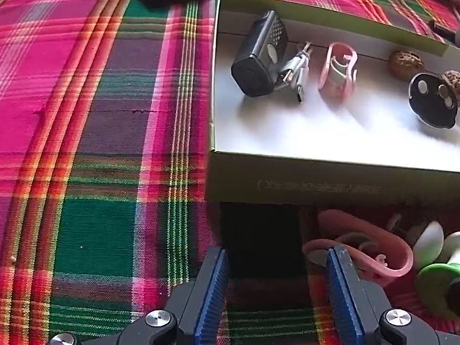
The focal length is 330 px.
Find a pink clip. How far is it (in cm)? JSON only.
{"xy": [339, 65], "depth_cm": 21.4}
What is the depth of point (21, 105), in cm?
15.2
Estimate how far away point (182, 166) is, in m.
0.16
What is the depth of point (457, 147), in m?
0.22
